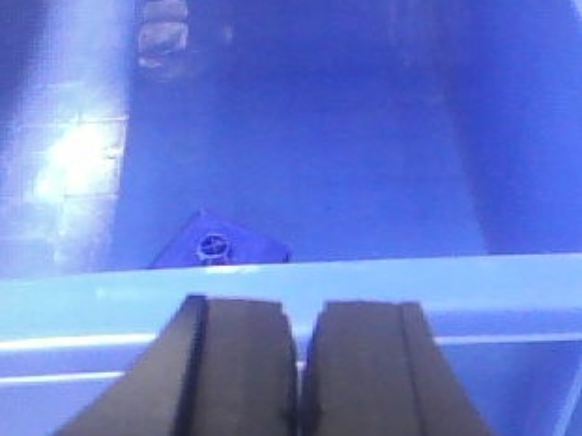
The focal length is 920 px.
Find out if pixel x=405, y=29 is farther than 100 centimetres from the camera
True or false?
False.
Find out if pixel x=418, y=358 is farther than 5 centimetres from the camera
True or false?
True.
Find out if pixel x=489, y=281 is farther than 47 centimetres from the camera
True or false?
False.
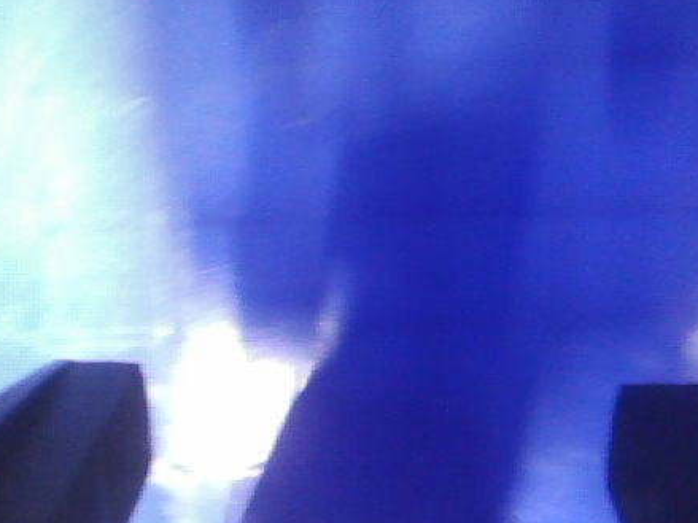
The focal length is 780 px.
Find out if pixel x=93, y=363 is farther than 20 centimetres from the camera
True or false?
False.
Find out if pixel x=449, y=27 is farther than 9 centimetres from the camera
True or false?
True.
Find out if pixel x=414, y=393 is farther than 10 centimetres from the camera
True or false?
True.
